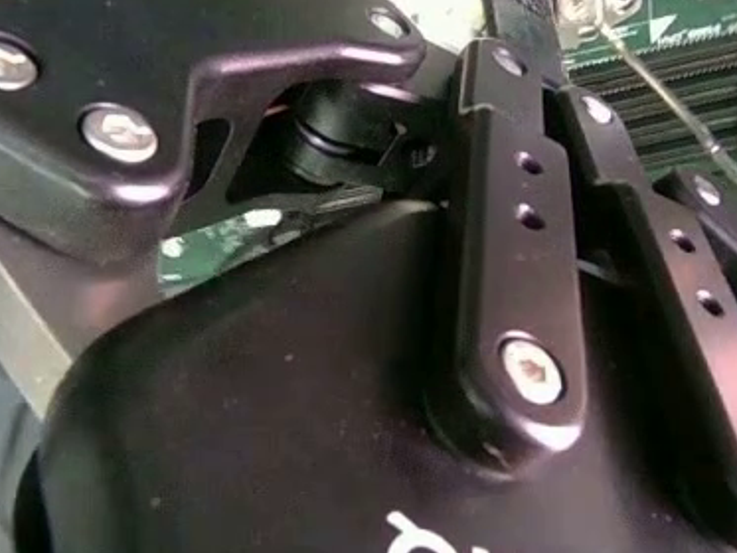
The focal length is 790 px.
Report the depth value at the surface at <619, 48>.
19.3 cm.
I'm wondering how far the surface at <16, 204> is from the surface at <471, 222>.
4.1 cm.
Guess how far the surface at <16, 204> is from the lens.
7.0 cm.
